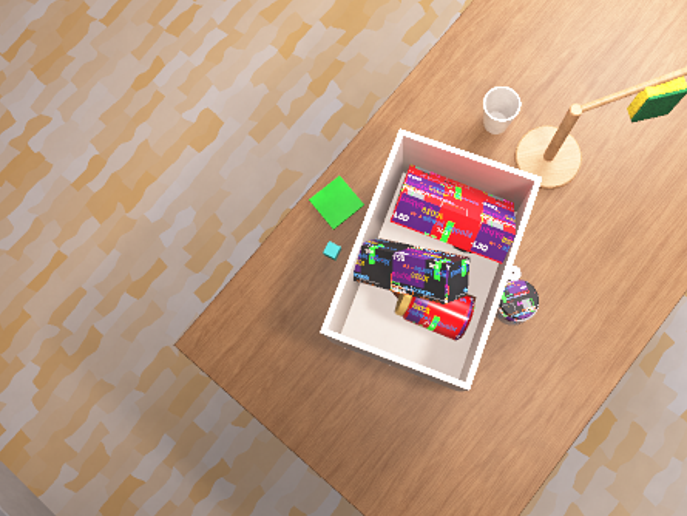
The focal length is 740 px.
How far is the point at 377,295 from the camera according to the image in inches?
57.47

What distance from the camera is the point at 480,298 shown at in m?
1.442

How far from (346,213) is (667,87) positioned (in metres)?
0.635

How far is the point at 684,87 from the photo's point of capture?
1182mm

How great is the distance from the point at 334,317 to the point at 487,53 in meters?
0.678

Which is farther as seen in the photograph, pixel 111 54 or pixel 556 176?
pixel 111 54

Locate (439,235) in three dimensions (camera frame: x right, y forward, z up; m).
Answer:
(0.163, 1.253, 0.038)

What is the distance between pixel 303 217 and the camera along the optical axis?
4.937 feet

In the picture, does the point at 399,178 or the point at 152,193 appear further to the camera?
the point at 152,193

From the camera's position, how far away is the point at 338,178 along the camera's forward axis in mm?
1508

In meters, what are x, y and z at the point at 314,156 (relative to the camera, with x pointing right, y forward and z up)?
(-0.098, 2.500, 0.343)

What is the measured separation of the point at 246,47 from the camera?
2597mm

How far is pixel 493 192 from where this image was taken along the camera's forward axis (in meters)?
1.404

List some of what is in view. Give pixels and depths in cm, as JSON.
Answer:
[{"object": "box", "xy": [456, 213], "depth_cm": 123.0}, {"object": "jar", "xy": [437, 315], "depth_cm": 129.8}, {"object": "sponge", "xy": [656, 101], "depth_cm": 119.6}]

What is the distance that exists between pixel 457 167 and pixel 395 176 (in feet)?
0.415

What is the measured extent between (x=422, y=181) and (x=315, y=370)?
425 mm

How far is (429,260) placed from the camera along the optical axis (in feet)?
3.904
